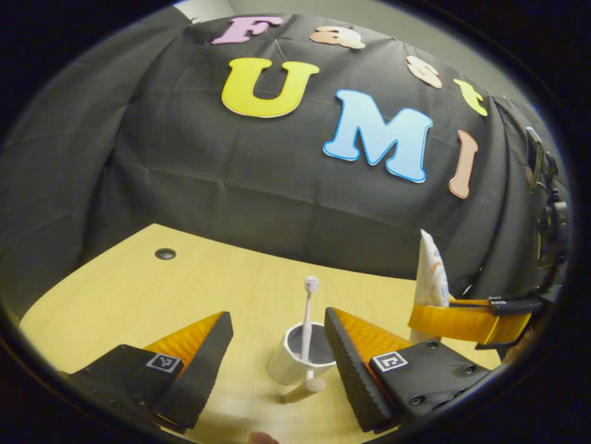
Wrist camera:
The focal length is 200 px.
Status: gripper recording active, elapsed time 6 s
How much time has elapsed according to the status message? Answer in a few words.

6 s

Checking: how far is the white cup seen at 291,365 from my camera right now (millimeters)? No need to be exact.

187mm

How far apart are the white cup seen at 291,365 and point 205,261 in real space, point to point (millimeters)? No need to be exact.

384mm

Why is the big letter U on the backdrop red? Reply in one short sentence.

The big letter U is actually yellow, not red.

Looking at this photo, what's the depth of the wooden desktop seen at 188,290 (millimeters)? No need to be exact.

348mm

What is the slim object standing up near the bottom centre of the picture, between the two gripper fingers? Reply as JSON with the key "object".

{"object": "toothbrush"}

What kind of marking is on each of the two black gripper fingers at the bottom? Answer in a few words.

A black-and-white square tag

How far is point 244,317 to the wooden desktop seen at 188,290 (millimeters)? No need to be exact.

139mm

